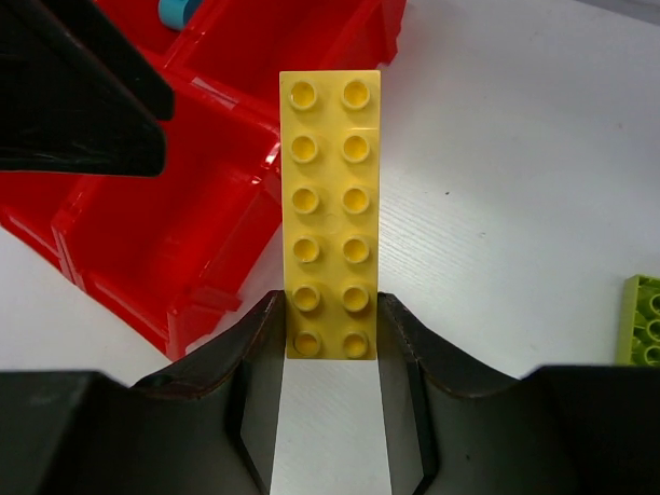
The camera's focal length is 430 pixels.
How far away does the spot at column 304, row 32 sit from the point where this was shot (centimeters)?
approximately 39.3 cm
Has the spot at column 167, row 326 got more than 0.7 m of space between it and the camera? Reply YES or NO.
NO
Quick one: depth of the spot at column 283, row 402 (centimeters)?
approximately 30.9 cm
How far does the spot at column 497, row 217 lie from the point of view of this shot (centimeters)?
approximately 31.1 cm
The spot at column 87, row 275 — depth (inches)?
approximately 12.6 in
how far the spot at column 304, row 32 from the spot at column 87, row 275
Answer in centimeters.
approximately 28.3 cm
